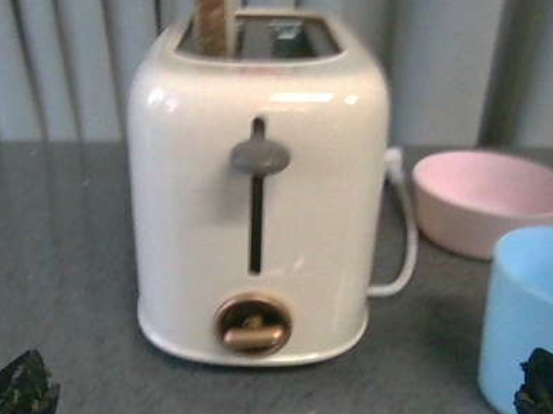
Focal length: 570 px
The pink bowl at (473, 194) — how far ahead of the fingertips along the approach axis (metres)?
0.363 metres.

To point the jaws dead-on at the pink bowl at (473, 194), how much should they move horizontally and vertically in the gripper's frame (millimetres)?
206 millimetres right; 142 millimetres down.

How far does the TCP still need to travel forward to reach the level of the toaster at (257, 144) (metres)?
0.137 metres.

